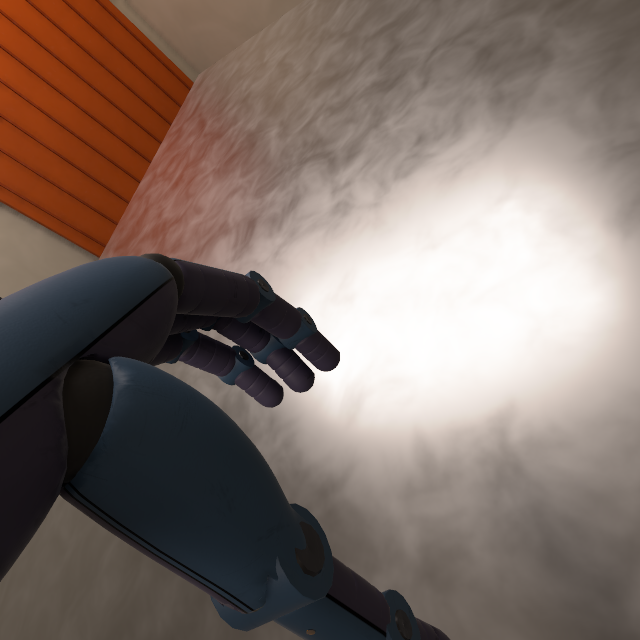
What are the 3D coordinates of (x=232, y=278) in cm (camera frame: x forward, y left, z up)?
(16.4, 3.1, 1.5)

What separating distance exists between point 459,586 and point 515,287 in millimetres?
200

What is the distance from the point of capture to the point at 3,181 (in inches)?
118.10

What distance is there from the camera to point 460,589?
0.874 ft

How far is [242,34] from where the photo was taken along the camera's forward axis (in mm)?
3592

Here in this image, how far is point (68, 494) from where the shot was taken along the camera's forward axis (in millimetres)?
80

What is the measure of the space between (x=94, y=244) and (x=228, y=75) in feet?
9.162

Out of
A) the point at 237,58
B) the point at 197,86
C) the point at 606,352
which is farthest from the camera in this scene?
the point at 197,86

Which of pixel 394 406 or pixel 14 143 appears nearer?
pixel 394 406

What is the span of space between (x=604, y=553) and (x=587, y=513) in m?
0.019

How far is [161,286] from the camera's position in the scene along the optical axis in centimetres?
11.6

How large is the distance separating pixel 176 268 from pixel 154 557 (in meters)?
0.078

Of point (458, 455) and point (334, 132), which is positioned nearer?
point (458, 455)

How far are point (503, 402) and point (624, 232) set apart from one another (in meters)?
0.137

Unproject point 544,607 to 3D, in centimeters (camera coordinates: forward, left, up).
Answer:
(23.8, -11.7, -14.9)

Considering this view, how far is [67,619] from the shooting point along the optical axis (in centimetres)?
49.4

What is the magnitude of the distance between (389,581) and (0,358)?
0.957 feet

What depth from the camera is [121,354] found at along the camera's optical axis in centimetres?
9.5

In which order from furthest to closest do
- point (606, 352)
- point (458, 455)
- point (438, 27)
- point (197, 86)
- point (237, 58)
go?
point (197, 86) → point (237, 58) → point (438, 27) → point (458, 455) → point (606, 352)

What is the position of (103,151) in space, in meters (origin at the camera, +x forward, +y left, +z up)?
(3.459, 1.636, 1.274)

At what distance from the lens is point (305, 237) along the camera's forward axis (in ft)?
1.762

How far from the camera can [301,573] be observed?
96mm
